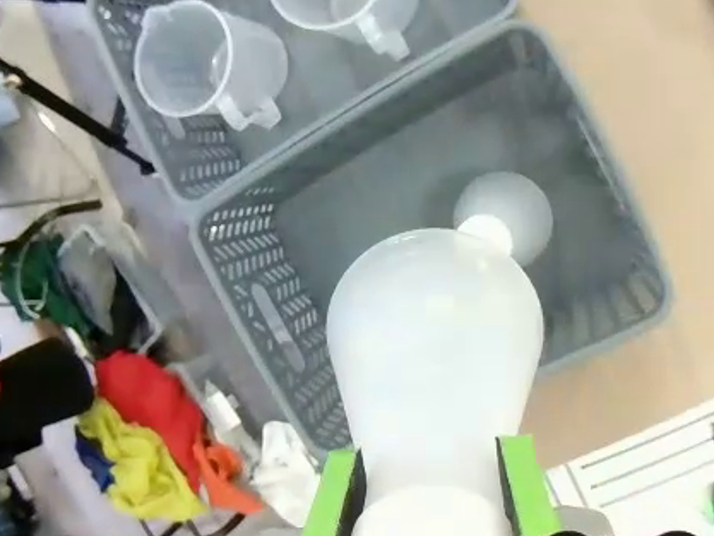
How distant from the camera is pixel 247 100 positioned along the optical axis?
0.509 metres

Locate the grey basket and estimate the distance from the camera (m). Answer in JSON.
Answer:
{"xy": [603, 240], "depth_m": 0.498}

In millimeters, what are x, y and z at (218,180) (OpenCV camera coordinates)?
(-123, -78, 540)

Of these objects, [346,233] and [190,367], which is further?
[190,367]

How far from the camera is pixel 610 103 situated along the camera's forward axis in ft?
1.580

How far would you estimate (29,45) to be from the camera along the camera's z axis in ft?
5.790

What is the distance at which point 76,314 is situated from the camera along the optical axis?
5.467ft

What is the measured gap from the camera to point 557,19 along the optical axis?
0.482 metres

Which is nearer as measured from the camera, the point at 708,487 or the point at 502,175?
the point at 502,175

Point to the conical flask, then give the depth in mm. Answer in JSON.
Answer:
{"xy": [432, 341], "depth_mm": 179}

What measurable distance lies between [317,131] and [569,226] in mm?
228

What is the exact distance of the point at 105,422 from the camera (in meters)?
1.576

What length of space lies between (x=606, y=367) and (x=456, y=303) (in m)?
0.390

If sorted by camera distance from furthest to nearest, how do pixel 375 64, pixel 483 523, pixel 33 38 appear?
pixel 33 38 → pixel 375 64 → pixel 483 523

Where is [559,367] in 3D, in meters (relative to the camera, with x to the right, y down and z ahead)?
(0.140, 0.068, 0.411)

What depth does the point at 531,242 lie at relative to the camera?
0.476 metres

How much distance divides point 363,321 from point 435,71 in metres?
0.258

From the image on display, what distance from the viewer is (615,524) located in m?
0.663

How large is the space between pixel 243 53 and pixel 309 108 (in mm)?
100
